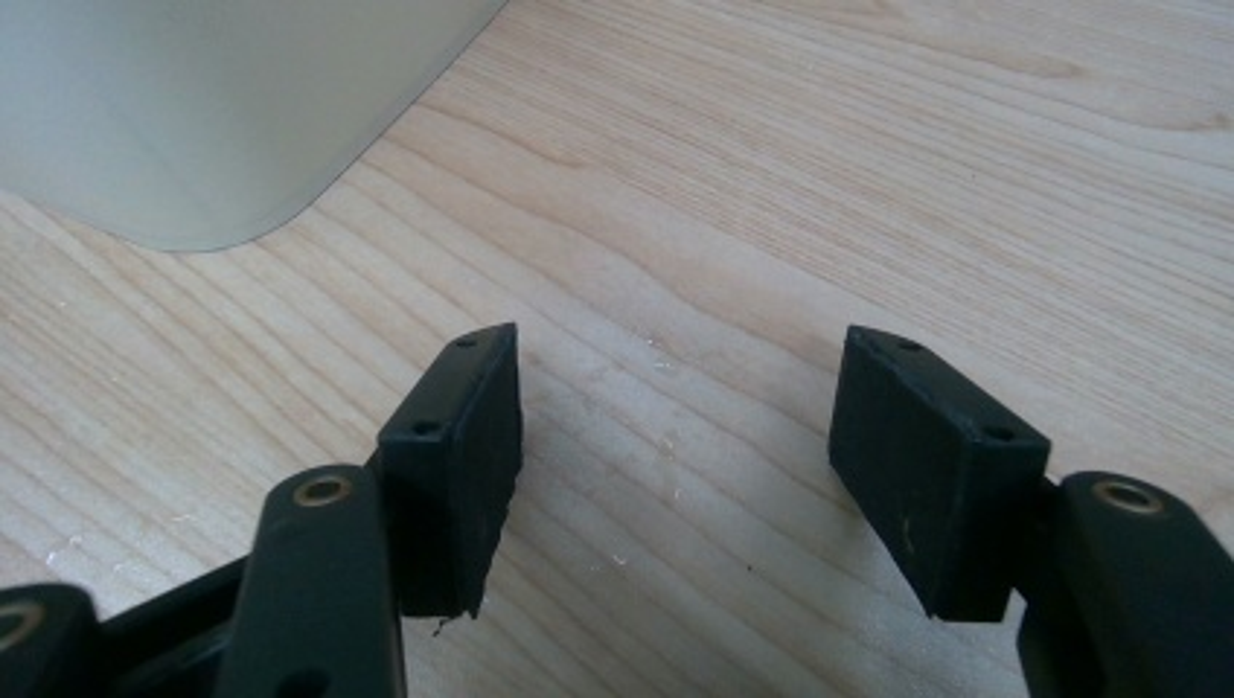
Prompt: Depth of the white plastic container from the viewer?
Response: 10.4 cm

